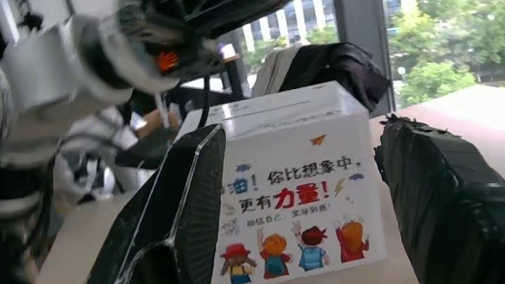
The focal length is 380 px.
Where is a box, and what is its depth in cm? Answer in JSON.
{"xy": [301, 202], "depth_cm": 32.4}
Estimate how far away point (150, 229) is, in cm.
6.2
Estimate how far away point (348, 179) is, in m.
0.32
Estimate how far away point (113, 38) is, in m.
0.22
